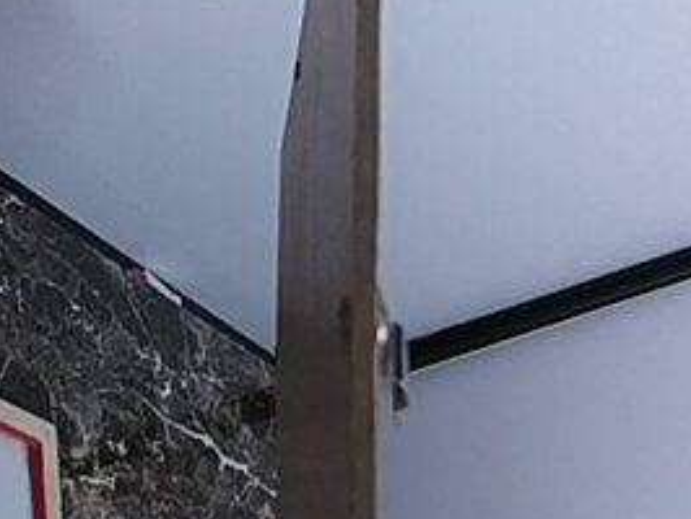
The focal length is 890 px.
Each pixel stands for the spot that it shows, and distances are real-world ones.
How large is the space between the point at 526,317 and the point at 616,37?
497 mm

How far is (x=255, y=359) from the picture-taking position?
0.955 m

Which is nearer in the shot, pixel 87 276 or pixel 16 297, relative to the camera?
pixel 16 297

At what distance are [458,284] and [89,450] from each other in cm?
53.1

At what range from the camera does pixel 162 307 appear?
78.6 centimetres

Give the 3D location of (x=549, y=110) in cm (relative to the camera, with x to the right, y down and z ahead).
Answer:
(17.3, -13.0, 74.6)

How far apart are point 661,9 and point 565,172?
9.07 inches

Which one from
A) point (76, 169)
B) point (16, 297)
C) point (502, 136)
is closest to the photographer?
point (16, 297)

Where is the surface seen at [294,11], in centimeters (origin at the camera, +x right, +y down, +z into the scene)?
(-3.3, -16.5, 57.8)

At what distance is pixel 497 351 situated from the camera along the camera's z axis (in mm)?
1122

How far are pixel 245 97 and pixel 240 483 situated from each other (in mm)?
365

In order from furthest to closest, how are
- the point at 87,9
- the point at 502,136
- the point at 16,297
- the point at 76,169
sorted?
the point at 502,136, the point at 76,169, the point at 16,297, the point at 87,9

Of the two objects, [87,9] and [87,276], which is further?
[87,276]

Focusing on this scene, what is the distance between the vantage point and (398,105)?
69.5 cm

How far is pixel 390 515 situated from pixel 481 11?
2.230ft

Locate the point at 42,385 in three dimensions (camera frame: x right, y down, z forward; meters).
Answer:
(-0.202, 0.080, 0.566)

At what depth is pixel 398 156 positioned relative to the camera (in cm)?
75.9

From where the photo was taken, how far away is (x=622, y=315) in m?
1.084

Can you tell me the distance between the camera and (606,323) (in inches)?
42.78

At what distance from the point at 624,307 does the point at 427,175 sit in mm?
425

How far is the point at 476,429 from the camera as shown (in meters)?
1.089

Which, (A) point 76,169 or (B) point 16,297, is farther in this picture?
(A) point 76,169

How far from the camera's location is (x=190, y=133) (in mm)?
661
